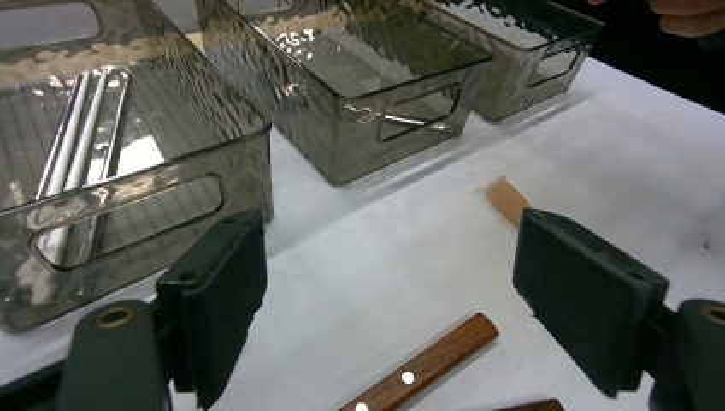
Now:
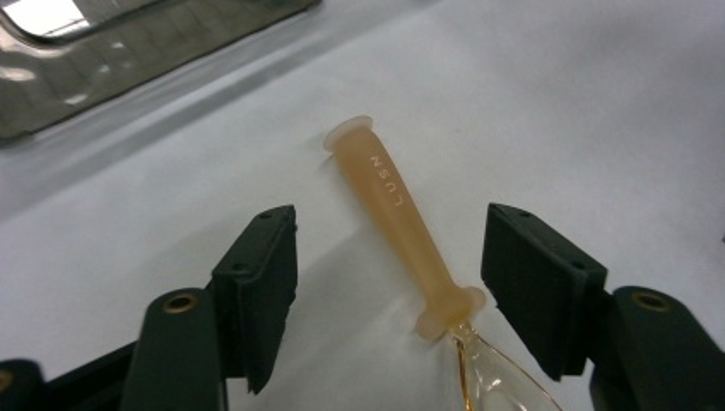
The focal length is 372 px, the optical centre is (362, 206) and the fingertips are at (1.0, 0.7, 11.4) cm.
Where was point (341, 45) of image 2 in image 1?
[475, 151]
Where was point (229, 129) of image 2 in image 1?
[434, 184]
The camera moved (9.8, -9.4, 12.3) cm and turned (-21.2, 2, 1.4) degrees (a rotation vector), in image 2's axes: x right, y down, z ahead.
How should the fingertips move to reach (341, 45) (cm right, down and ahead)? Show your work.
Match in image 1: (475, 151)
Lens distortion: small
Without the rotation = (475, 151) rotated by (21.2, -2, -1.4) degrees = (472, -7)
Shift in x = 472 − 341 = 131 px
Pixels from centre = 472 − 362 = 110 px
Depth = (focal length × move right − pixels from centre × move ahead) ÷ shift = (372 × 9.8 − 110 × 12.3) ÷ 131 = (3645.6 − 1353) ÷ 131 = 2292.6 ÷ 131 = 17.5 cm
Right of the camera = (x − centre x) × depth ÷ focal length = (341 − 362) × 17.5 ÷ 372 = -1.0 cm
Down from the camera = (y − centre y) × depth ÷ focal length = (45 − 206) × 17.5 ÷ 372 = -7.6 cm
Offset = (right, down, depth) − fingertips = (-1.0, -7.6, 17.5) − (1.0, 0.7, 11.4) = (-2.0, -8.3, 6.1) cm
If I closed now, would that point be between the fingertips? no
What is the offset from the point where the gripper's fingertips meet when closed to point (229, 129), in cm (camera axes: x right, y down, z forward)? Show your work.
Match in image 1: (434, 184)
Lens distortion: small
Without the rotation = (434, 184) rotated by (21.2, -2, -1.4) degrees = (424, 35)
Shift in x = 424 − 229 = 195 px
Pixels from centre = 424 − 362 = 62 px
Depth = (focal length × move right − pixels from centre × move ahead) ÷ shift = (372 × 9.8 − 62 × 12.3) ÷ 195 = (3645.6 − 762.6) ÷ 195 = 2883 ÷ 195 = 14.8 cm
Right of the camera = (x − centre x) × depth ÷ focal length = (229 − 362) × 14.8 ÷ 372 = -5.3 cm
Down from the camera = (y − centre y) × depth ÷ focal length = (129 − 206) × 14.8 ÷ 372 = -3.1 cm
Offset = (right, down, depth) − fingertips = (-5.3, -3.1, 14.8) − (1.0, 0.7, 11.4) = (-6.3, -3.8, 3.4) cm
If I closed now, would that point be between the fingertips? no
